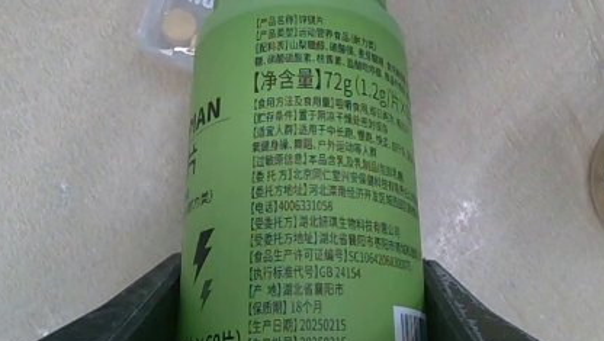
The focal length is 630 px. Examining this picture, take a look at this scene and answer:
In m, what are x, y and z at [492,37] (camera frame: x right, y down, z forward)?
(0.069, -0.048, 0.221)

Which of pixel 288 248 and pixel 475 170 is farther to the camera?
pixel 475 170

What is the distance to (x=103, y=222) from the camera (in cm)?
18.6

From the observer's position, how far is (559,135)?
0.731ft

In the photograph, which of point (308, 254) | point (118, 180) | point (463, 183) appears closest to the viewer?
point (308, 254)

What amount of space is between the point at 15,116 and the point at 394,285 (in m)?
0.127

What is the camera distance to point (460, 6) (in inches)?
8.62

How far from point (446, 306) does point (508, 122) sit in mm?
126

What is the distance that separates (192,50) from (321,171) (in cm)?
9.6

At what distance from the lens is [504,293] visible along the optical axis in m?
0.211

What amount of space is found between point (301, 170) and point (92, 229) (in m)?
0.095

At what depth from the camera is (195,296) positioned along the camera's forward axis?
11.5 cm

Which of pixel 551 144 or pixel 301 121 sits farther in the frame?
pixel 551 144

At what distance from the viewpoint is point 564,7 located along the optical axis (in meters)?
0.229

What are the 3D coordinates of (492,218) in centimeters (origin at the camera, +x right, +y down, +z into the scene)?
(6.6, 1.7, 21.3)

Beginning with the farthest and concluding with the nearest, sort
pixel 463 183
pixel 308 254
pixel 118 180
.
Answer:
1. pixel 463 183
2. pixel 118 180
3. pixel 308 254

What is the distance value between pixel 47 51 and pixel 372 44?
10.6cm

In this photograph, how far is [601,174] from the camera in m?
0.215

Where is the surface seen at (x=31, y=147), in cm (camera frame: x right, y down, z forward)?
(-7.7, -0.7, 18.3)

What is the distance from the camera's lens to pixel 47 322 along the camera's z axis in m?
0.180

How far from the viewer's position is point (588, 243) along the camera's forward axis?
0.221 metres

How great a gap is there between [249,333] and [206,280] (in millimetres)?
14

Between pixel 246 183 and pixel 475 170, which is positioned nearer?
pixel 246 183
